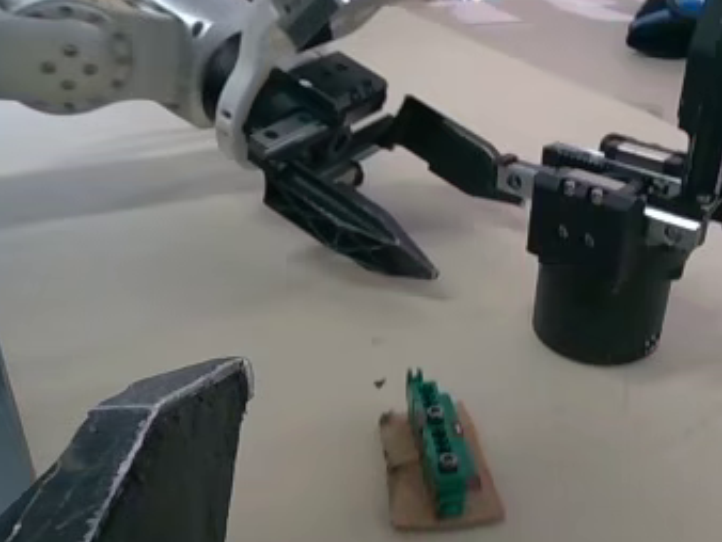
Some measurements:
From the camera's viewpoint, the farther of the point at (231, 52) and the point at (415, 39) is the point at (415, 39).
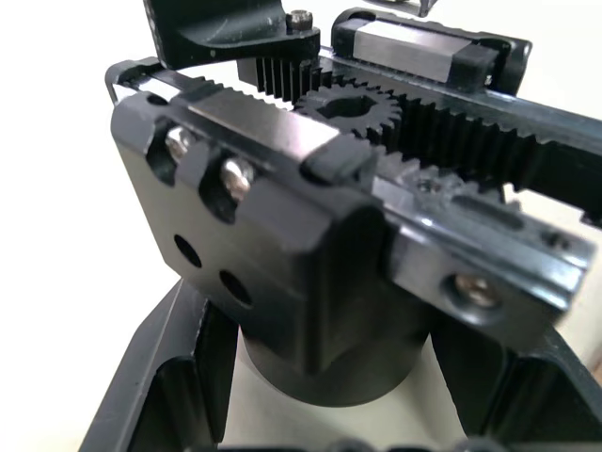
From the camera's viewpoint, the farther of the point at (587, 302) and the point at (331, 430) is the point at (587, 302).
